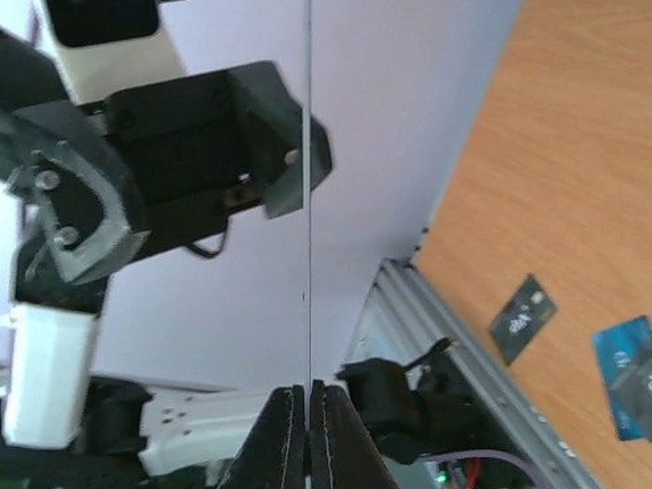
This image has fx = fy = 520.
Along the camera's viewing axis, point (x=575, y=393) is 45.5 centimeters out.
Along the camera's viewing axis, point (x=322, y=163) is 16.9 centimeters out.
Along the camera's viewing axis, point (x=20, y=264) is 29.9 centimeters out.
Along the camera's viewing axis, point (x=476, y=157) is 65.4 centimeters out.
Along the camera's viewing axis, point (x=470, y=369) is 57.5 centimeters out.
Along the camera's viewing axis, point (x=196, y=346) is 81.8 centimeters out.
